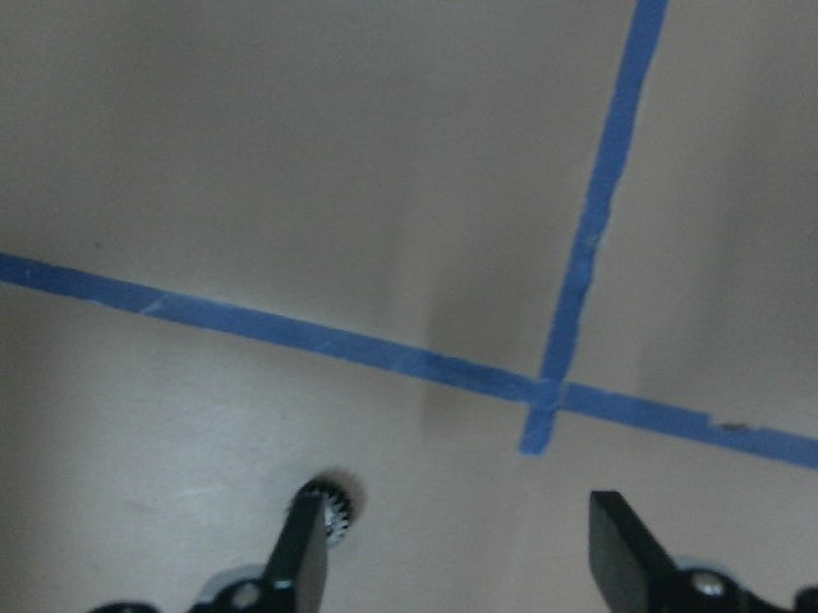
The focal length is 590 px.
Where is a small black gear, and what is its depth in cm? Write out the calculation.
Location: (336, 498)
Edge pixels: (313, 480), (346, 533)
Apparent span = √((346 − 313)² + (533 − 480)²) = 62 px
Actual span ≈ 2.3 cm
Distance = focal length × actual span ÷ apparent span = 590 × 2.3 ÷ 62 = 21.9 cm
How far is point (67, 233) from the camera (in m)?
0.22
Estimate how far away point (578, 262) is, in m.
0.21
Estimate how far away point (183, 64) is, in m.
0.22
